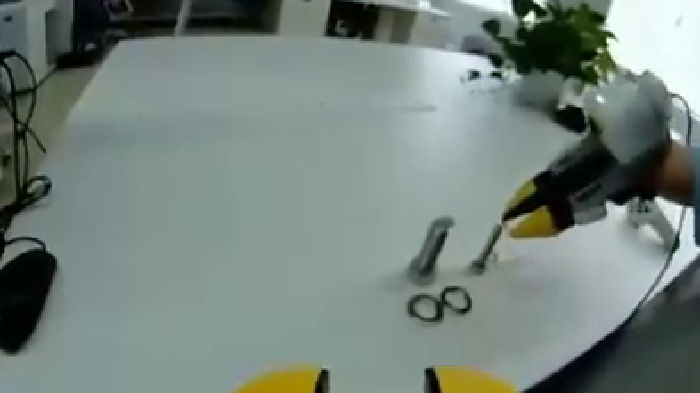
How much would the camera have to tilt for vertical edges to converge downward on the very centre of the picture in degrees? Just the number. 55
